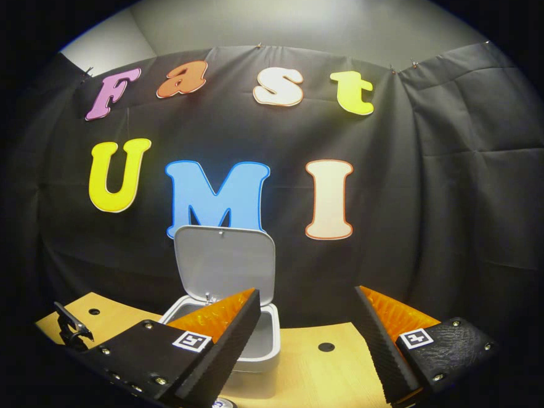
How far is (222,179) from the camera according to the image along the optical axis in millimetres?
622

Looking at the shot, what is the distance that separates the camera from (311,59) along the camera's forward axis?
66.5 centimetres

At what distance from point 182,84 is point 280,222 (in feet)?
2.440

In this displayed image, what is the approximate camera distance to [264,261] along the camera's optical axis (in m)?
0.376

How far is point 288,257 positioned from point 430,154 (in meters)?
0.736

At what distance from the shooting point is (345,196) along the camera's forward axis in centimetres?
64.4

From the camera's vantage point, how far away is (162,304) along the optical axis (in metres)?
0.591

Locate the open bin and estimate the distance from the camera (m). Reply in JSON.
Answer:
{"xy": [230, 264], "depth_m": 0.377}

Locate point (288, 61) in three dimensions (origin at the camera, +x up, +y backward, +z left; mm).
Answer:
(711, -654, -30)

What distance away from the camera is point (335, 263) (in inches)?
25.20

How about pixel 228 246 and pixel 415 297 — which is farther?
pixel 415 297

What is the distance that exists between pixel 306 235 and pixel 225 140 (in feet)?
1.491

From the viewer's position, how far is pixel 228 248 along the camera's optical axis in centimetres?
36.5

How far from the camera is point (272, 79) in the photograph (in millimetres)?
642

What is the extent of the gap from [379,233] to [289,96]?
2.242 ft

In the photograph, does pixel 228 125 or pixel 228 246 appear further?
pixel 228 125

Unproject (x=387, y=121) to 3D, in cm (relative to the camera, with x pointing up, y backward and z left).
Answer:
(40.9, -66.7, -47.2)

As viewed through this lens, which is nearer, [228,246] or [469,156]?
[228,246]
